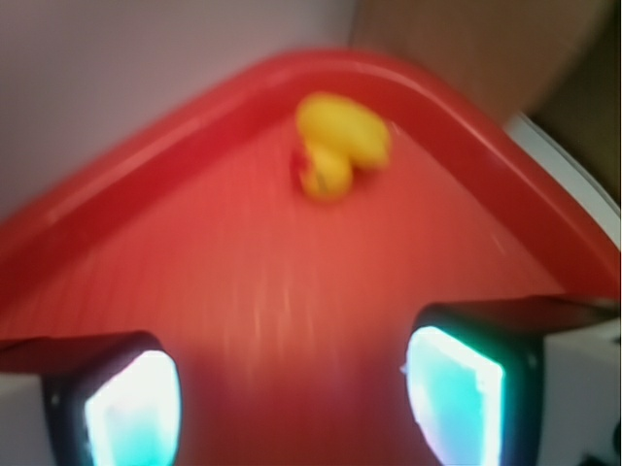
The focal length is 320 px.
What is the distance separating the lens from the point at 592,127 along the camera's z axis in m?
0.120

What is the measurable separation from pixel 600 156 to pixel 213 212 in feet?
0.529

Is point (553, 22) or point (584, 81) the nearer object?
point (553, 22)

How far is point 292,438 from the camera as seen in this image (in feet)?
0.290

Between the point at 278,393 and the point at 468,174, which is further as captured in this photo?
the point at 468,174

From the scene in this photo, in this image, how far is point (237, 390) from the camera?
0.092m

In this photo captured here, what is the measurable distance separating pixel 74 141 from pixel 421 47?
0.127 meters

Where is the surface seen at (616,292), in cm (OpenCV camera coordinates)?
(10.6, 1.8, 9.4)

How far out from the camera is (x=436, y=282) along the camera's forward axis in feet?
0.350

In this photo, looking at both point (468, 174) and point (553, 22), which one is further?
point (468, 174)

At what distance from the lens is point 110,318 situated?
9.7 centimetres

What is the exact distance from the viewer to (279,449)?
87mm

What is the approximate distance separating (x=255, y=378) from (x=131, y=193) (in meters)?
0.071

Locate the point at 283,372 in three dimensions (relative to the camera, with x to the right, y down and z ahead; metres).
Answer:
(-0.004, 0.040, 0.095)

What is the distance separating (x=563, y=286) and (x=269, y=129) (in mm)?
123

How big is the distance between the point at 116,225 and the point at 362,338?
0.291 ft

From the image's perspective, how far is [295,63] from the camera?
120 millimetres

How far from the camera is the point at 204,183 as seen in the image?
11.5 centimetres

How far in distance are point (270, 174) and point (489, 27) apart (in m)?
0.086

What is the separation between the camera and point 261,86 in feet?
0.382

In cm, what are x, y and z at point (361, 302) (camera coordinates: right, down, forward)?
(2.1, 2.1, 10.3)
